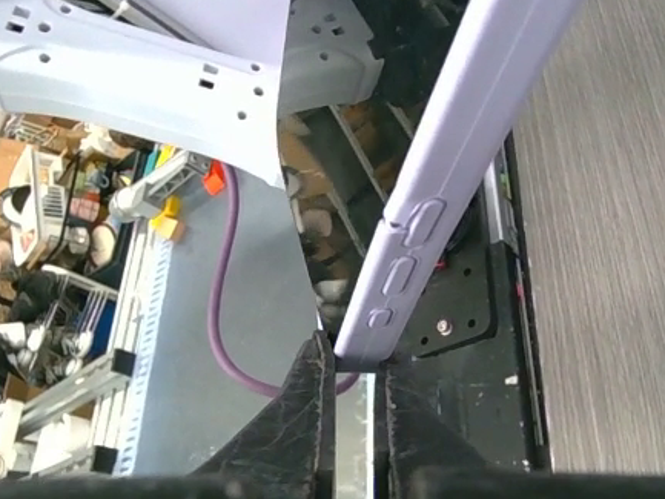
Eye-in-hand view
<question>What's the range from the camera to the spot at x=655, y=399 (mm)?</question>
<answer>337 mm</answer>
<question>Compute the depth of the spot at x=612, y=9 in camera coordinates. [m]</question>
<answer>0.476 m</answer>
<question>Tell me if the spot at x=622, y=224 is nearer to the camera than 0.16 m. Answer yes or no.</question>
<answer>No</answer>
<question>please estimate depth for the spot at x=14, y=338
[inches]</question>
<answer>97.6 in</answer>
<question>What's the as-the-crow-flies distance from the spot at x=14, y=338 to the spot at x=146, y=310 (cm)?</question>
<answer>190.2 cm</answer>
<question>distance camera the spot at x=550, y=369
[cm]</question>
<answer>39.2 cm</answer>
